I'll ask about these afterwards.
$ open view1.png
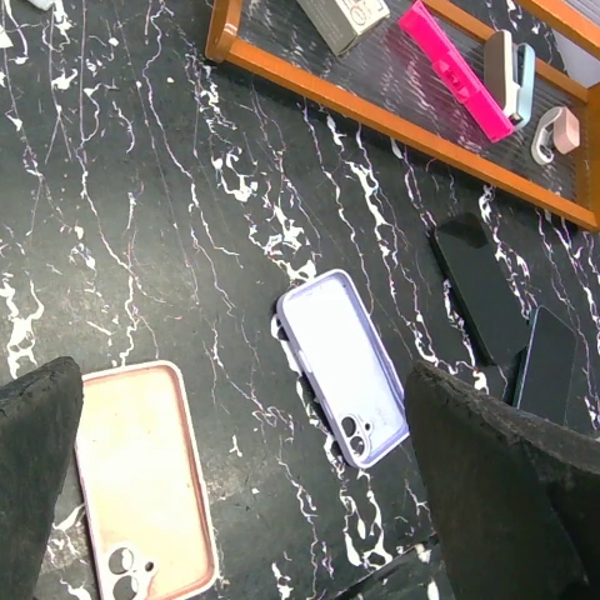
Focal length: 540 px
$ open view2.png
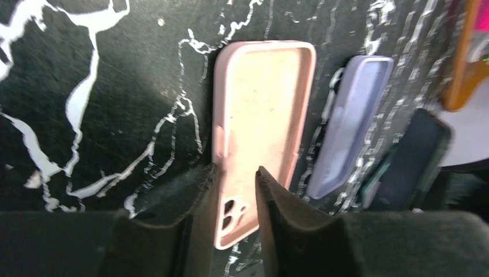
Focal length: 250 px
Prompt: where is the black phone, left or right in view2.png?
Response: Right

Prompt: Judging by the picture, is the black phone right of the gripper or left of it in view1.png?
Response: Right

